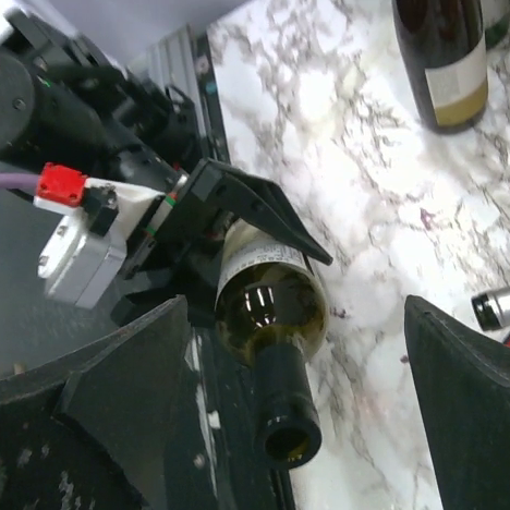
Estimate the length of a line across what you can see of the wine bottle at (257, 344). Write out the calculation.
Physical span ≈ 5.8 cm
Endpoints: (224, 343), (317, 347)
Apparent span = √((317 − 224)² + (347 − 343)²) = 93 px
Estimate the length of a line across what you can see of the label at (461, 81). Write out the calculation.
Physical span ≈ 5.7 cm
Endpoints: (429, 89), (486, 76)
Apparent span = √((486 − 429)² + (89 − 76)²) = 58 px
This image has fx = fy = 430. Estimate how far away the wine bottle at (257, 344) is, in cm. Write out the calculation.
Depth = focal length × physical span / apparent span = 430 × 5.8 / 93 = 26.8 cm
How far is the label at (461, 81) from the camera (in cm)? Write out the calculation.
Depth = focal length × physical span / apparent span = 430 × 5.7 / 58 = 42.3 cm
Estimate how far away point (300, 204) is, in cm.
51.9
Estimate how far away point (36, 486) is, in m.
0.069
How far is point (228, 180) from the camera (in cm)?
25.4
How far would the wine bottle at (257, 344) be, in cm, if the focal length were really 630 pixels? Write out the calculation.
Depth = focal length × physical span / apparent span = 630 × 5.8 / 93 = 39.3 cm
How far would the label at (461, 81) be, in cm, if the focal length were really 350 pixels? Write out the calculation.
Depth = focal length × physical span / apparent span = 350 × 5.7 / 58 = 34.4 cm
